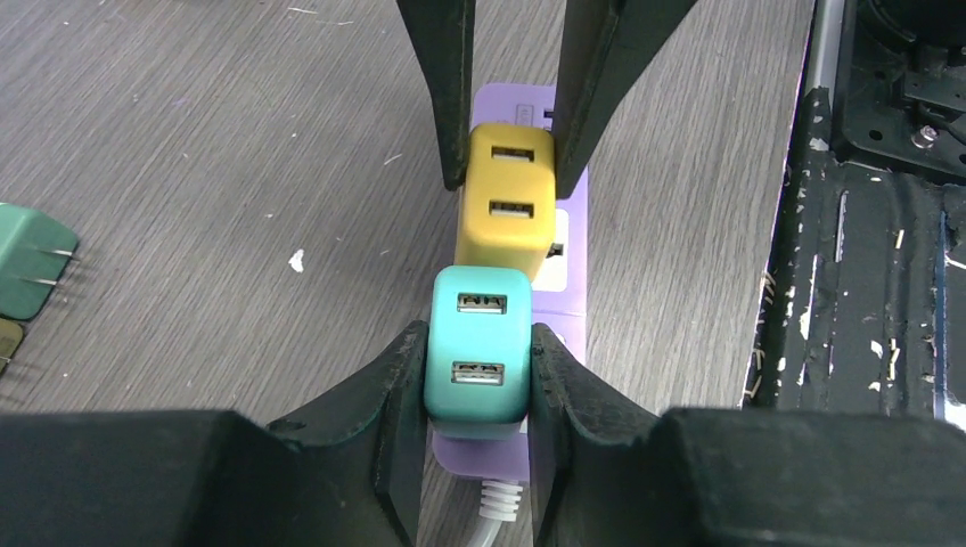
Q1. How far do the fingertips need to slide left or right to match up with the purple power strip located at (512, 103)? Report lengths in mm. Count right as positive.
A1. 15

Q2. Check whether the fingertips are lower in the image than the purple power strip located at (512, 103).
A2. yes

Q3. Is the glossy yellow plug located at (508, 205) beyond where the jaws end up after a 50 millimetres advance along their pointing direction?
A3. no

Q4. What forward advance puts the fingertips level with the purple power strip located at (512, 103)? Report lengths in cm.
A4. 10.5

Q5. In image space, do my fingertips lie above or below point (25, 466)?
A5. above

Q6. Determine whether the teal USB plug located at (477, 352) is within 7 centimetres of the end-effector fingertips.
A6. yes

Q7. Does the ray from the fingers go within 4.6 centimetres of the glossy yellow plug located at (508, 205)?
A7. yes

